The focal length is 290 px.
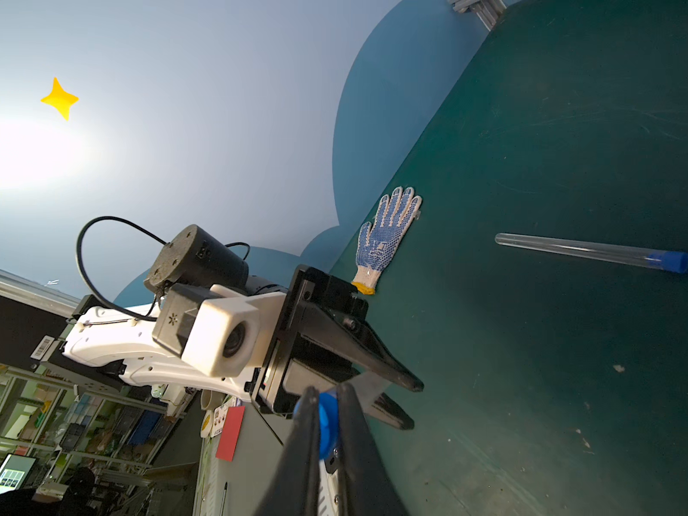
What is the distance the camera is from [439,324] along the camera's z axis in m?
0.40

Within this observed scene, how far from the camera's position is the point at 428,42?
0.55 meters

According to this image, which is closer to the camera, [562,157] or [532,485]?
[532,485]

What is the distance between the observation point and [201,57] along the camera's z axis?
0.45 m

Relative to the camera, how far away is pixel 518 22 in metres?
0.52

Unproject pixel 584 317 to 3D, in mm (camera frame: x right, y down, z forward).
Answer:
(215, 49, 283)

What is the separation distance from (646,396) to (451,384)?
0.16m

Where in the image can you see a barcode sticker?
[42, 345]

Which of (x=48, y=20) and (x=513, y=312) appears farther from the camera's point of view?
(x=48, y=20)

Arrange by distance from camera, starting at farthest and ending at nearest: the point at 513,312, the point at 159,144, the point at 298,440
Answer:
1. the point at 159,144
2. the point at 513,312
3. the point at 298,440

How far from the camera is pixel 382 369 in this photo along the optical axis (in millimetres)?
162

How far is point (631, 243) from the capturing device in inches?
10.92

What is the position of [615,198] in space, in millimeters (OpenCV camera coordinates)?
(261, -54, 300)

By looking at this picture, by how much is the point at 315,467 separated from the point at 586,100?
0.47 m

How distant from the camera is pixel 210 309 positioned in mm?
140

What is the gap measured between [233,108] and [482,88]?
44.9 cm

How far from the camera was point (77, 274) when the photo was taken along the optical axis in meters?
0.53

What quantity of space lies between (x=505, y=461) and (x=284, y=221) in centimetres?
50.2
